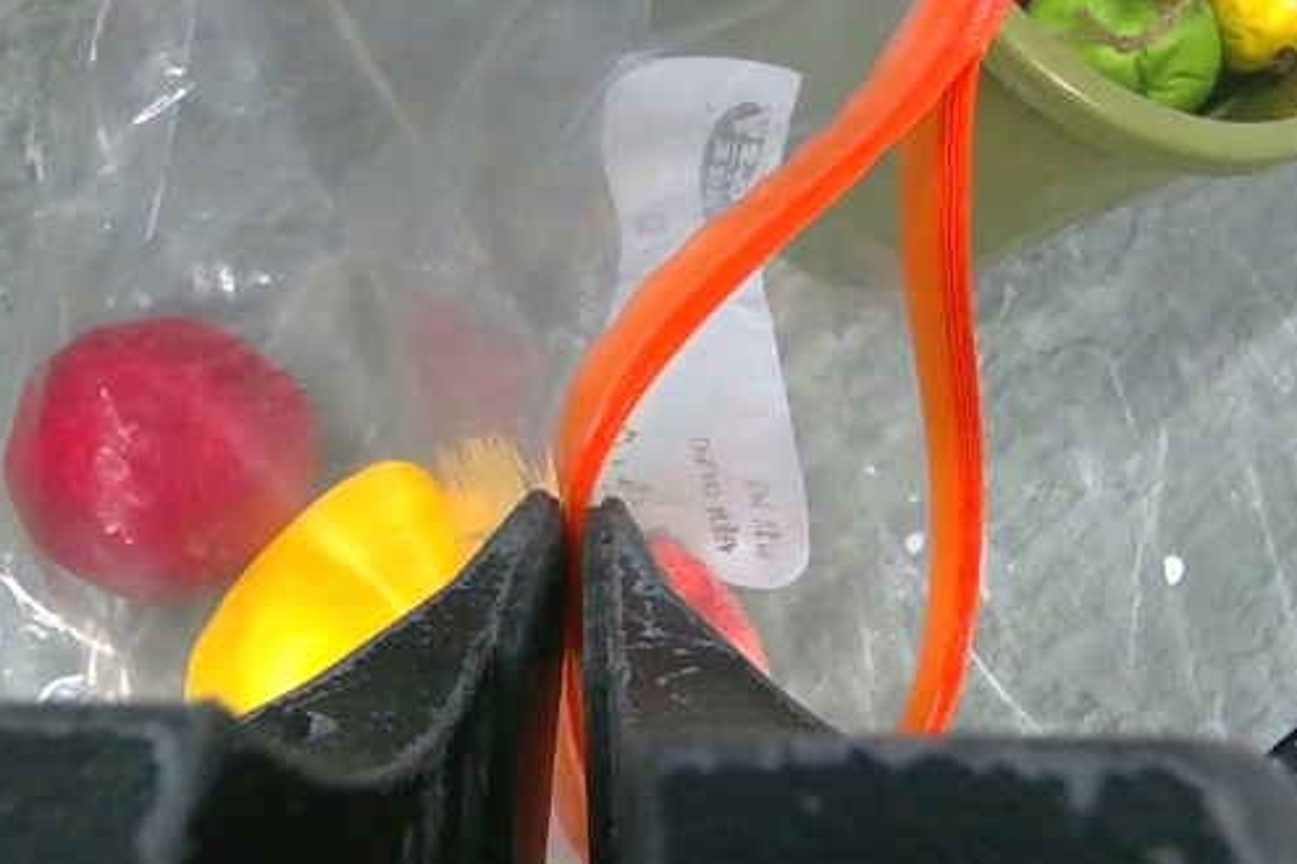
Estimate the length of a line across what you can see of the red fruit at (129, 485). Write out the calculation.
Actual size: about 7.5 cm
Edge pixels: (55, 566), (254, 350)
Apparent size = sqrt((254 - 55)^2 + (566 - 350)^2) = 294 px
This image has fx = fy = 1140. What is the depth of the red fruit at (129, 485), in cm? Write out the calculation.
Depth = focal length * actual size / apparent size = 1140 * 7.5 / 294 = 29.1 cm
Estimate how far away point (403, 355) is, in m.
0.357
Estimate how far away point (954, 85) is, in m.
0.155
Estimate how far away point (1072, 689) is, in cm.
39.3
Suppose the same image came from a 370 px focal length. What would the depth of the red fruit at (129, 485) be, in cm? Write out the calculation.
Depth = focal length * actual size / apparent size = 370 * 7.5 / 294 = 9.4 cm
